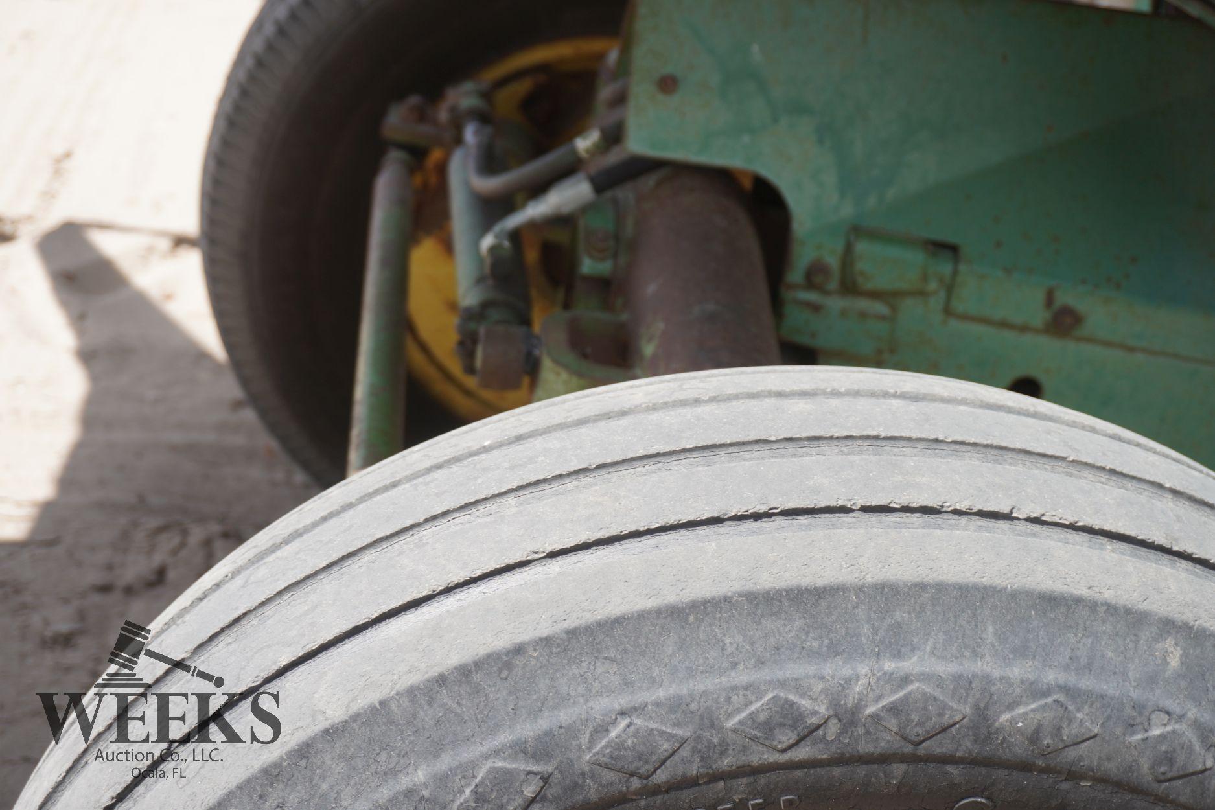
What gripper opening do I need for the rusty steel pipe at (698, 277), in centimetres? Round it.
11 centimetres.
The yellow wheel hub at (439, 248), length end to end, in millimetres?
389 millimetres.
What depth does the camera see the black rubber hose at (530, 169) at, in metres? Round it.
1.34 metres.
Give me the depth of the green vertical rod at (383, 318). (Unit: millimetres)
1331 millimetres.
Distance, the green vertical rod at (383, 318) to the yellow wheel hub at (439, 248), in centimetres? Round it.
27 centimetres.
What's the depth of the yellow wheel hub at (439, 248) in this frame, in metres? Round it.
1.59 metres.
